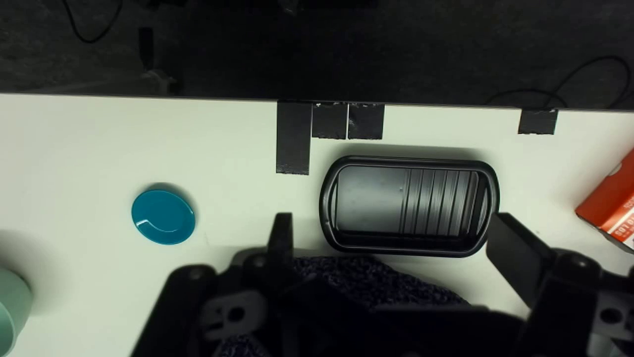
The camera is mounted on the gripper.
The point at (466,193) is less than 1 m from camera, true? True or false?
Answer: True
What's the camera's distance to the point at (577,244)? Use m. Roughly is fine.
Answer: 0.57
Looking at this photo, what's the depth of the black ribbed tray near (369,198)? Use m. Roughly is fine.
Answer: 0.55
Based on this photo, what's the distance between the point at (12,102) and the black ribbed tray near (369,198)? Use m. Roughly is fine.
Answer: 0.54
